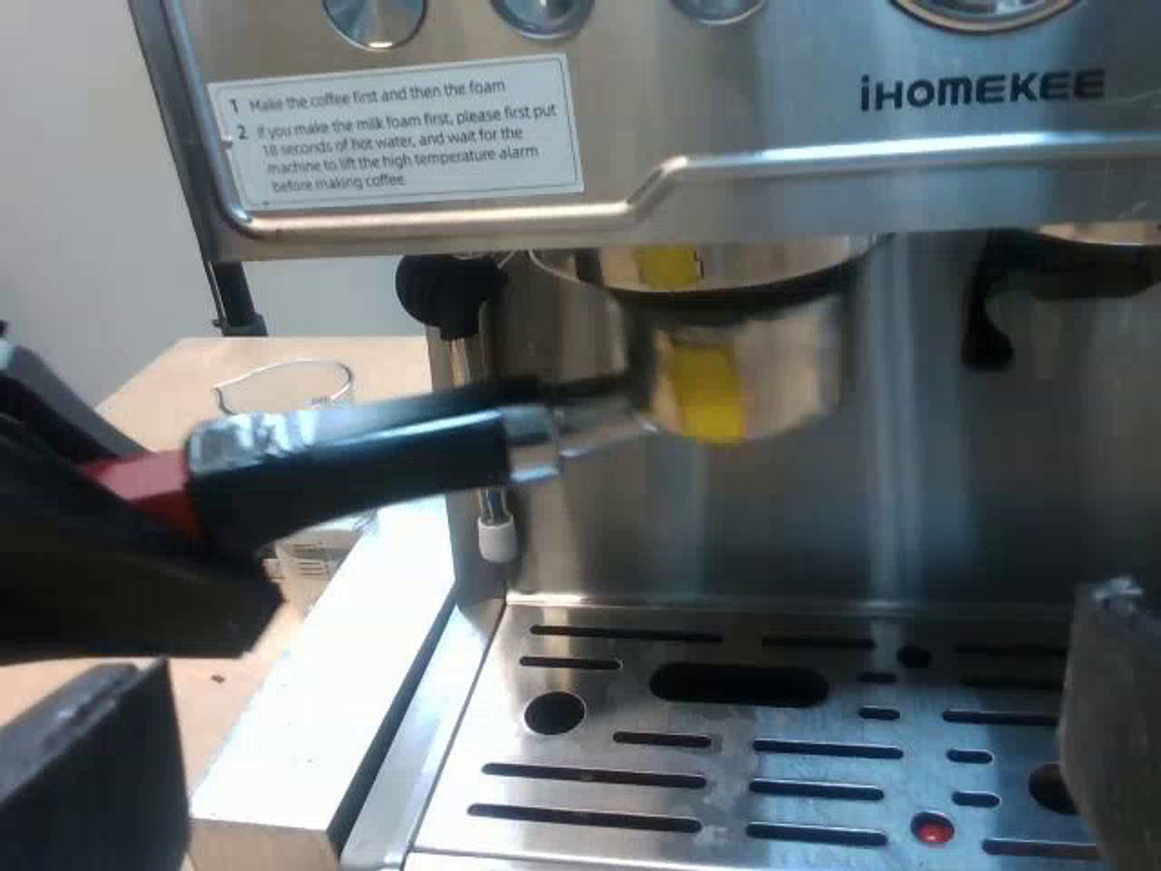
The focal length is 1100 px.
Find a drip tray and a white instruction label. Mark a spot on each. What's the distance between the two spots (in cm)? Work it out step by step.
Drip tray: pixel (630, 735), depth ≈ 33.7 cm
White instruction label: pixel (481, 127), depth ≈ 20.7 cm
Gap in the image plane ≈ 15.0 cm
Depth gap = 33.7 - 20.7 = 13.0 cm
Total distance = √(gap in the image plane² + depth gap²) = √(15.0² + 13.0²) = 19.8 cm
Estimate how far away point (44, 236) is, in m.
1.307
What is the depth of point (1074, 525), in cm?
35.1
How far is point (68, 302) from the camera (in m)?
1.340
